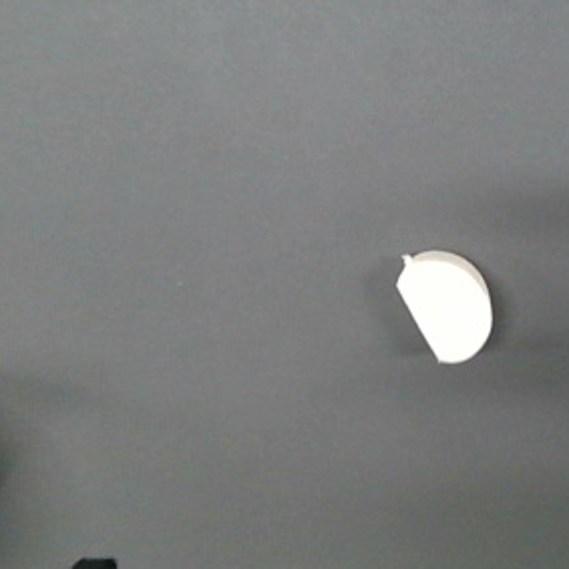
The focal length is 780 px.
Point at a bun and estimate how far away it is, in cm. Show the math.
Position in the image: (445, 306)
Endpoints: (420, 251), (479, 352)
Size in pixels = √((479 - 420)² + (352 - 251)²) = 117 px
Actual size ≈ 6.8 cm
Depth = focal length × actual size / size in pixels = 780 × 6.8 / 117 = 45.3 cm
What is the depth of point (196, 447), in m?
0.508
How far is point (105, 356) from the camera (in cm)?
49.1
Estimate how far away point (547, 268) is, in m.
0.454
